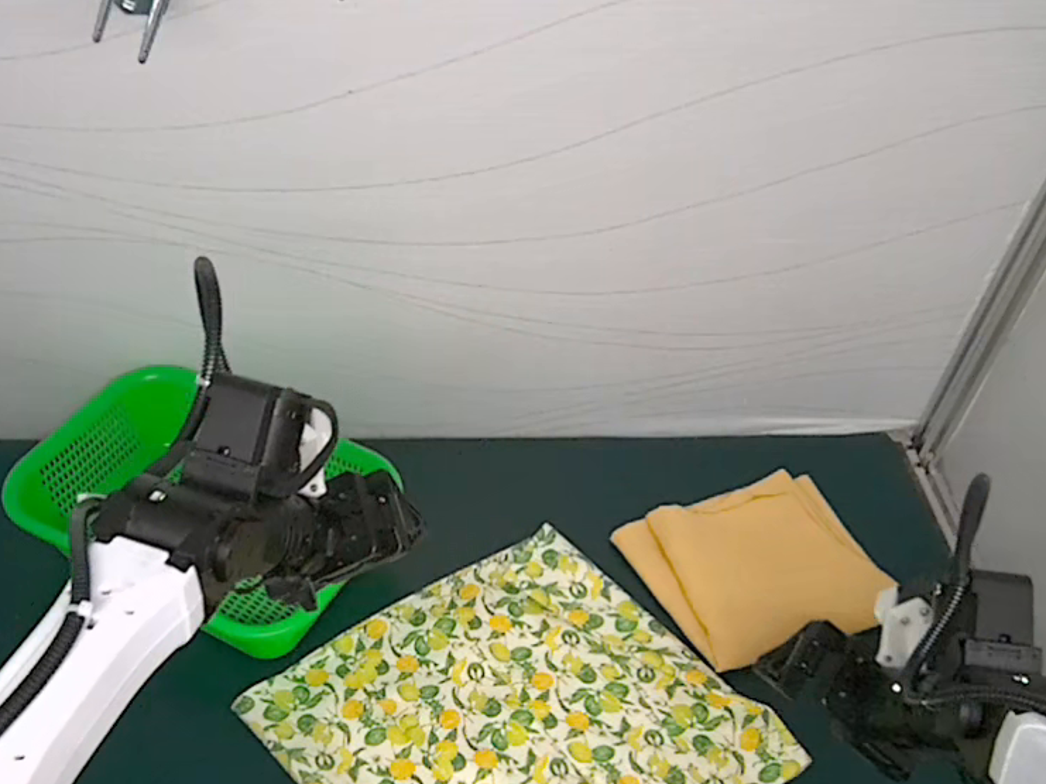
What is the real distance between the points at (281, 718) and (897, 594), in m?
0.56
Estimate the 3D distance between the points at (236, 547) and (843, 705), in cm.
50.2
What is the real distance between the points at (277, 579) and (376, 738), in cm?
33.9
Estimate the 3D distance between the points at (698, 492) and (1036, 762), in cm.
60.6
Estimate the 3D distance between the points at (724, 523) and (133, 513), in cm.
75.5
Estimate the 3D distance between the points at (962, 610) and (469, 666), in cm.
46.1
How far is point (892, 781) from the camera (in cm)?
83.5
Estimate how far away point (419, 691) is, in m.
1.02
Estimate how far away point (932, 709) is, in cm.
67.7
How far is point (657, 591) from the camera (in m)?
1.09
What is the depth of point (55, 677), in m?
0.50
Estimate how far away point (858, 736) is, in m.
0.80
